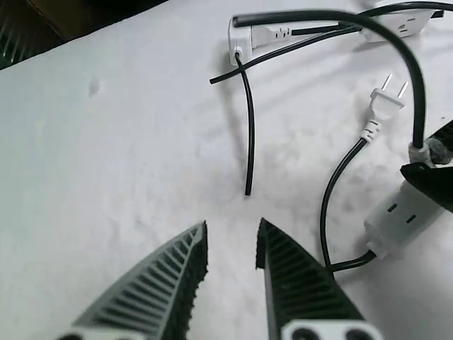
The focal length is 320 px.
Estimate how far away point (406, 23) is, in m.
0.232
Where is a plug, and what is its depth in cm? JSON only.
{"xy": [386, 104], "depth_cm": 21.7}
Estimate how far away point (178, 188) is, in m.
0.229
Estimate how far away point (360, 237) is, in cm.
18.5
